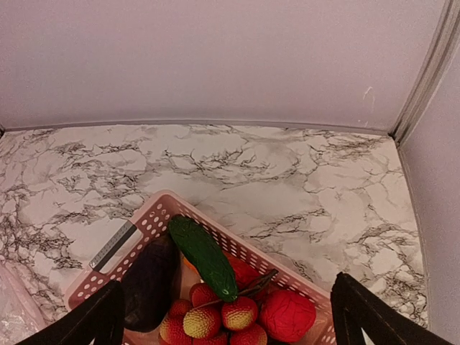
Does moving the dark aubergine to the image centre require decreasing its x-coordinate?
no

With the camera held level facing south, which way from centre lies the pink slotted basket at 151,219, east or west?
east

